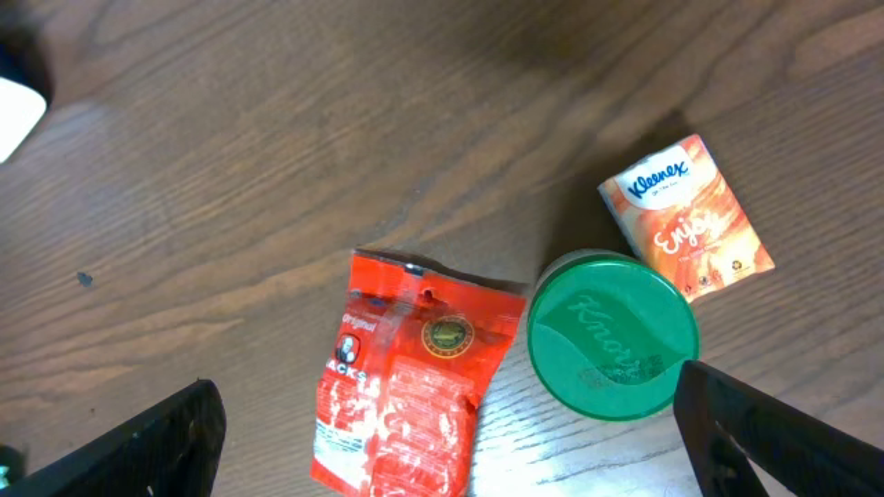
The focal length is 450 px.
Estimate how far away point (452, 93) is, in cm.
27.4
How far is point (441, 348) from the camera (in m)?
0.25
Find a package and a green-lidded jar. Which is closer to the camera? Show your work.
Package: at (428, 325), depth ≈ 25.8 cm
Green-lidded jar: at (612, 323), depth ≈ 17.6 cm
Comparison: 17.6 < 25.8
Closer: green-lidded jar
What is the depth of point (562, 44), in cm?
25.7
